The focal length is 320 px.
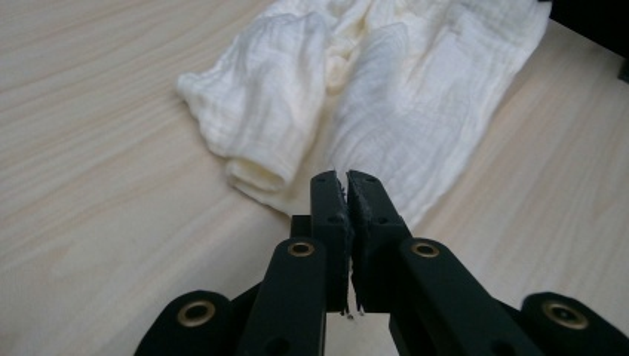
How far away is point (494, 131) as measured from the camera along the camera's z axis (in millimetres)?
225

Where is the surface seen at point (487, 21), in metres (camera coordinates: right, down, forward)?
(0.124, -0.113, 0.230)

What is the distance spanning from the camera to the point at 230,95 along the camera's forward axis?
187 millimetres

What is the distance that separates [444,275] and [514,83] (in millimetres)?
252

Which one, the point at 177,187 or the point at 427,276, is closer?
the point at 427,276

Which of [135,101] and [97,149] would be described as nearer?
[97,149]

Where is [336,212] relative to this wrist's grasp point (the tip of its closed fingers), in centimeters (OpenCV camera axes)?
(-0.4, 0.2, -2.9)

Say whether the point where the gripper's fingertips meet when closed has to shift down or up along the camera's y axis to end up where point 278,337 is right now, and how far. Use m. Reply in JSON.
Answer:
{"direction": "down", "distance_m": 0.017}

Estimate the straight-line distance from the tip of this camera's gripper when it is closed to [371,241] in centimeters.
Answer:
3.7

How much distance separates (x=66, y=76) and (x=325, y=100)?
0.164 metres

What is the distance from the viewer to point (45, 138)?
0.176 metres

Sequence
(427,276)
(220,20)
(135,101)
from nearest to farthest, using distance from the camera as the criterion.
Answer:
1. (427,276)
2. (135,101)
3. (220,20)

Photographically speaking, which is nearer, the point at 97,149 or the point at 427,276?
the point at 427,276

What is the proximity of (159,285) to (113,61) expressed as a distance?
15.6 centimetres

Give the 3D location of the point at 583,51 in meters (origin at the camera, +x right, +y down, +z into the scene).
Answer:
(0.245, -0.116, 0.291)

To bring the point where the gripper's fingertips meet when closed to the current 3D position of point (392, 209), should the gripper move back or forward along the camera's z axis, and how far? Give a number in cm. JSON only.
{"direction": "back", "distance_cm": 2.8}

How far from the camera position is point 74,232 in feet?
0.502

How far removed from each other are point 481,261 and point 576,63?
0.752 ft

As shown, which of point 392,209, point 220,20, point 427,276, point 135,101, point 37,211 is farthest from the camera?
point 220,20

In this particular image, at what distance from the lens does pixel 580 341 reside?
0.165 ft

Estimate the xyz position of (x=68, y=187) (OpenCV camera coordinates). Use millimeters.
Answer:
(-126, 5, 164)

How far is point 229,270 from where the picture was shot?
0.505 ft

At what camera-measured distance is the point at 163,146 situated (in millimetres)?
184

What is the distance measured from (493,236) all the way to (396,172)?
7.4 centimetres

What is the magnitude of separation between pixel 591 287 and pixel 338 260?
0.583 ft

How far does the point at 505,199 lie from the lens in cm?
19.7

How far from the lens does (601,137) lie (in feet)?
0.776
